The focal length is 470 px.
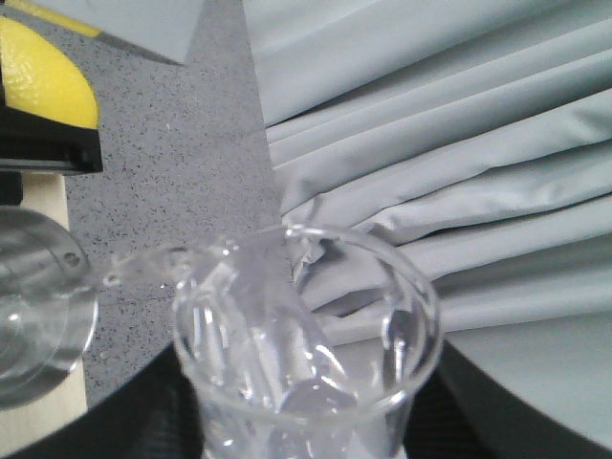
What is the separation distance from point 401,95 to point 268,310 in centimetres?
45.9

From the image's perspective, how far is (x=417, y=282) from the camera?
0.49 metres

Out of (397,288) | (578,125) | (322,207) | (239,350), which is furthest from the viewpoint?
(322,207)

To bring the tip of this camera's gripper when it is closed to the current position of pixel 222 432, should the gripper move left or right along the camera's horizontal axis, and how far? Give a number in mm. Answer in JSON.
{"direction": "left", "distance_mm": 19}

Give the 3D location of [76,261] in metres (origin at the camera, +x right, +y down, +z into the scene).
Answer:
(-0.064, 0.012, 0.129)

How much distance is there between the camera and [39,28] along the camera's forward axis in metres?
0.32

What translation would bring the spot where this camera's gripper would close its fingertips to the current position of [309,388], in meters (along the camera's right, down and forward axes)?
(-0.001, 0.009, -0.004)

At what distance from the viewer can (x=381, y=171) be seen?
1.821 feet

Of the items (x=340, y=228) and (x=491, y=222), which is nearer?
(x=491, y=222)

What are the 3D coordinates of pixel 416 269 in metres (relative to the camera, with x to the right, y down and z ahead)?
(0.102, 0.048, 0.446)

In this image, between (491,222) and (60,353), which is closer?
(60,353)

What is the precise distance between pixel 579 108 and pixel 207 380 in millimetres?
474

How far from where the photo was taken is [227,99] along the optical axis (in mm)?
535

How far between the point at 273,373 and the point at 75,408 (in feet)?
0.67

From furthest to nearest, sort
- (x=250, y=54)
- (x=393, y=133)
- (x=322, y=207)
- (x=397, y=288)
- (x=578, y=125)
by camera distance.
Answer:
1. (x=250, y=54)
2. (x=322, y=207)
3. (x=393, y=133)
4. (x=578, y=125)
5. (x=397, y=288)

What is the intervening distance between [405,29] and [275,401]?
1.689 ft

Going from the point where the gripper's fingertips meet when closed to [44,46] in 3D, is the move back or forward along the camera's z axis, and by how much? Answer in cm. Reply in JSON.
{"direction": "forward", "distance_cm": 10.7}

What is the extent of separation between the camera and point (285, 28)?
61.3cm

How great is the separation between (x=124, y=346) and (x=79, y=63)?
20.8 cm

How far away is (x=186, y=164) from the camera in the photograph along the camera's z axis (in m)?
0.44

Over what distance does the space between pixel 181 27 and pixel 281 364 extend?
0.313 feet

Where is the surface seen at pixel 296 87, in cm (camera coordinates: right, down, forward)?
(-1.6, -16.8, 60.0)

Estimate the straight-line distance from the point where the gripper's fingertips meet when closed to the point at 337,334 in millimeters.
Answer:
9

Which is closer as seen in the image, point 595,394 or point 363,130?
point 595,394

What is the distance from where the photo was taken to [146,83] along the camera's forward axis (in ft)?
1.35

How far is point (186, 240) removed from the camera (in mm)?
414

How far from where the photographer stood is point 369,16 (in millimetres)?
561
